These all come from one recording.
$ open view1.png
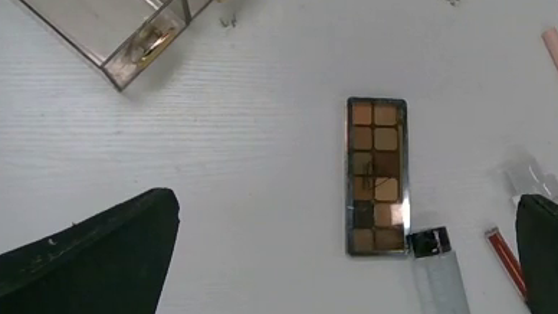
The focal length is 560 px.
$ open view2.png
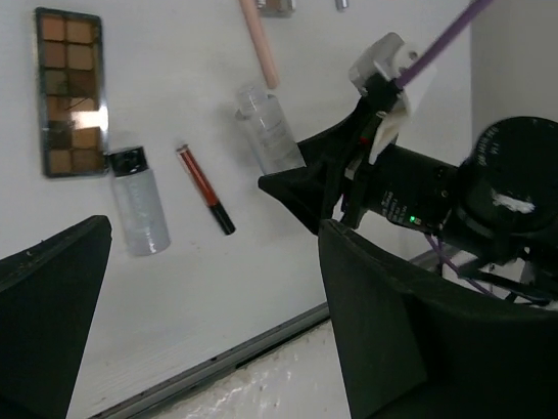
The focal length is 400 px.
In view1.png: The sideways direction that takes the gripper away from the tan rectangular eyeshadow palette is left.
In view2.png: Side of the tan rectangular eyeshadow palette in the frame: left.
